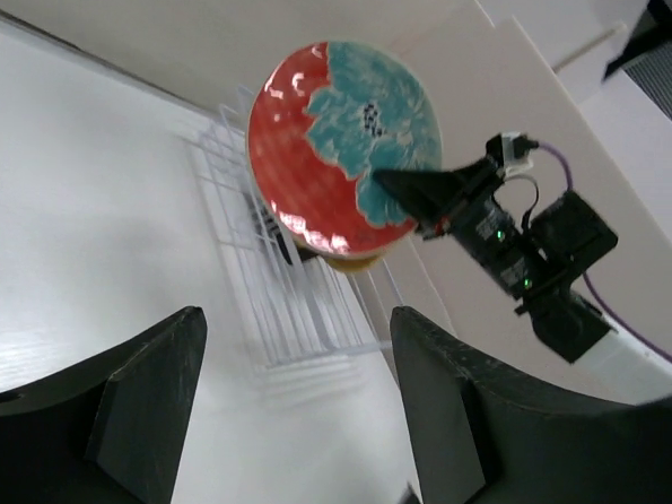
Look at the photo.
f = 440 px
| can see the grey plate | 0 |
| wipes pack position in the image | not visible |
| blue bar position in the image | no blue bar visible |
